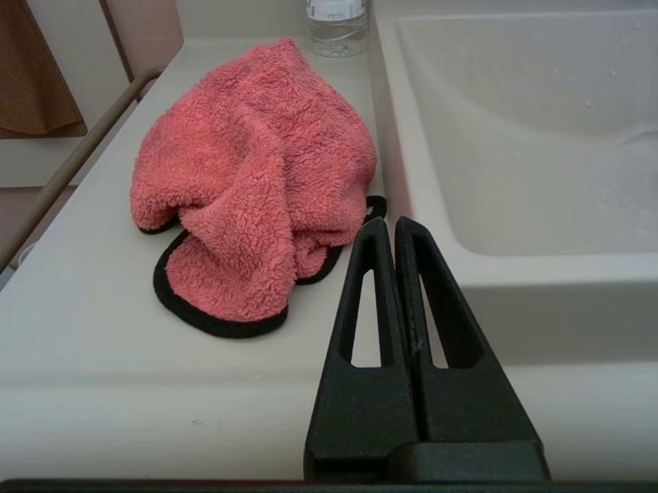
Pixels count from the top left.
**From this vantage point, how far off is the sink basin at (528, 170)?
a. 33.5 inches b. 16.4 inches**
b

**From this vantage point, how far off is point (471, 59)?
a. 30.1 inches b. 17.2 inches**
b

**From this vantage point, how far off is the towel at (249, 177)?
a. 4.1 inches b. 8.4 inches**
b

**From this vantage point, how far off is point (83, 346)?
a. 8.6 inches b. 4.5 inches**
a

